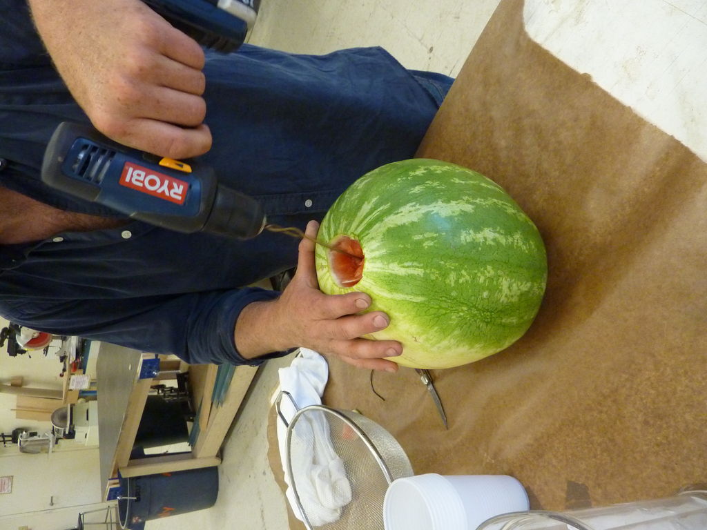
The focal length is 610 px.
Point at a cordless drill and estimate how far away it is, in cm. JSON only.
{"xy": [148, 185], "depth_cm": 58.6}
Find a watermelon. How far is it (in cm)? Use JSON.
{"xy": [435, 261], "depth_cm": 63.8}
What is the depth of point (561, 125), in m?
0.701
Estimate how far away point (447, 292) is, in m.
0.639
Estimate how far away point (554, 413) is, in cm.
65.6
